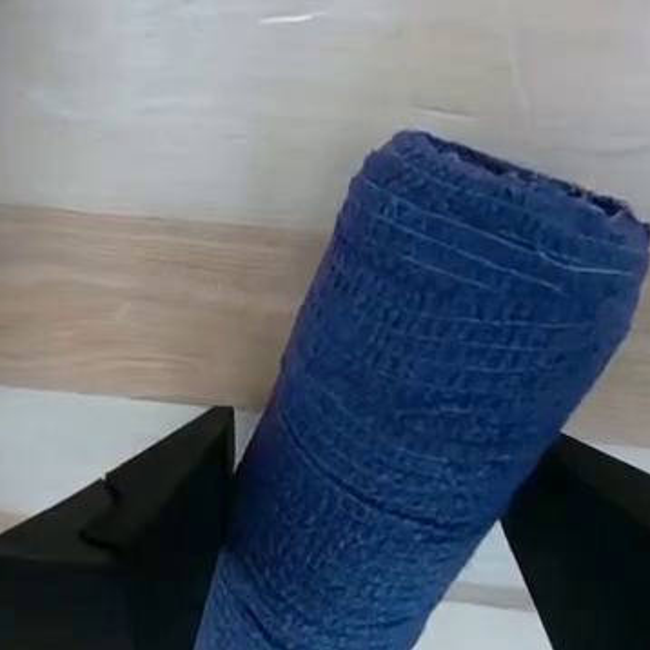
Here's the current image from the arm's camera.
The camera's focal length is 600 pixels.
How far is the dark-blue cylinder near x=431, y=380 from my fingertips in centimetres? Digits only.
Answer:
3.8
